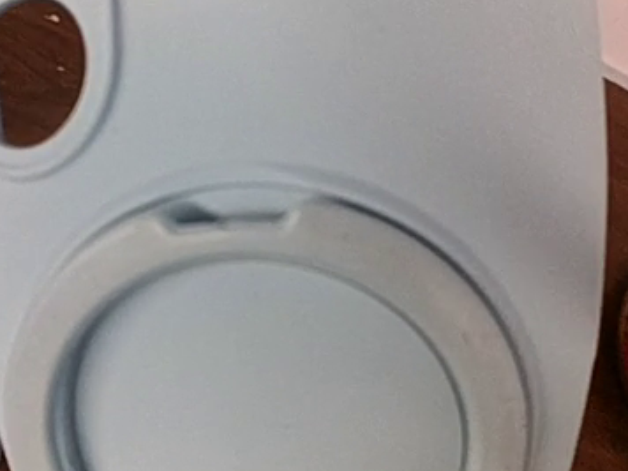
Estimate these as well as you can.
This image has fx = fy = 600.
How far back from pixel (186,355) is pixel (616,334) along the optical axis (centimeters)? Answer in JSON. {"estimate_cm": 29.2}
